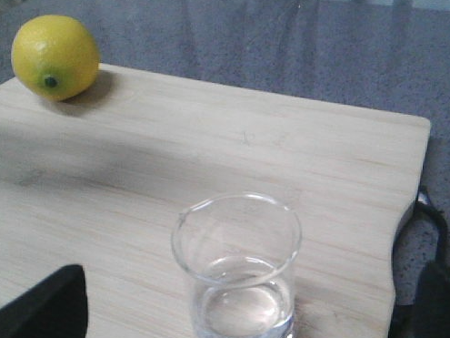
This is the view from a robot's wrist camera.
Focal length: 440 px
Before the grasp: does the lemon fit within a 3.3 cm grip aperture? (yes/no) No
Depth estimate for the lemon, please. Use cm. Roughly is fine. 35 cm
